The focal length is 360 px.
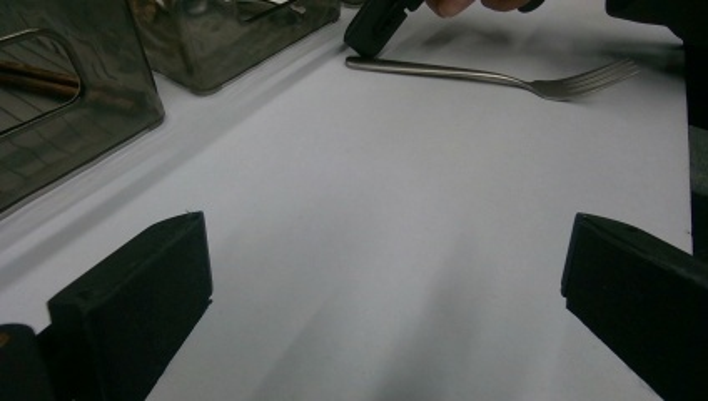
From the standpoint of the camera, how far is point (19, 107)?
188 millimetres

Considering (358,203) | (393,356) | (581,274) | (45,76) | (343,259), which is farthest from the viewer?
(45,76)

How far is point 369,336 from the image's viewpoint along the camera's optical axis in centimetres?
13.7

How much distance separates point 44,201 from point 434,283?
176 millimetres

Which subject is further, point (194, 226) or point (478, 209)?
point (478, 209)

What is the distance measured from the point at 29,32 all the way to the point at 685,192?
1.049ft

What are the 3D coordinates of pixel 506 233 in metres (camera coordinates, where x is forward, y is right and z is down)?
(0.174, 0.074, 0.016)

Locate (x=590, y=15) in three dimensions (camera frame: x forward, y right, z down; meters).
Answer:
(0.355, 0.233, -0.183)

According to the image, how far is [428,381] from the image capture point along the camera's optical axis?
129 millimetres

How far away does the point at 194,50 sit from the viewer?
0.643 feet

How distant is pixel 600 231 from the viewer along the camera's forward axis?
7.2 centimetres

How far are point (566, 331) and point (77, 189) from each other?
0.22 metres

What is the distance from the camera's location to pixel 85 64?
150 mm

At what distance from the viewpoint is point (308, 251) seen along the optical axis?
15.7 cm

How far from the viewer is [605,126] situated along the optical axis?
0.786 feet

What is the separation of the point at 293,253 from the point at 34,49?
0.21 m

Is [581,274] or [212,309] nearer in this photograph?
[581,274]

